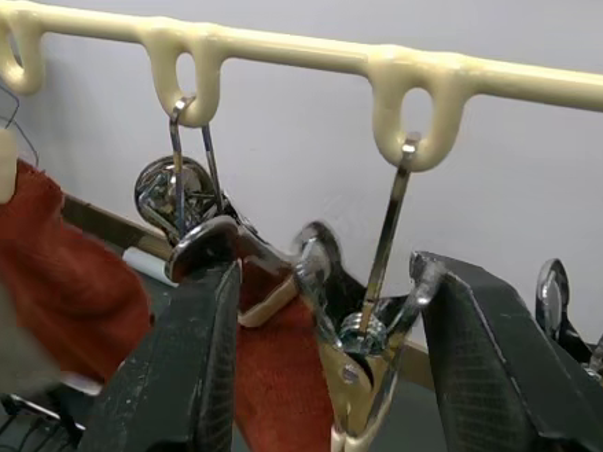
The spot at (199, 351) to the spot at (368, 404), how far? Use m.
0.057 m

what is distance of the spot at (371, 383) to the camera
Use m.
0.111 m

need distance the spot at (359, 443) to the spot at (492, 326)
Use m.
0.062 m

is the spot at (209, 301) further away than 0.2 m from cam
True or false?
false

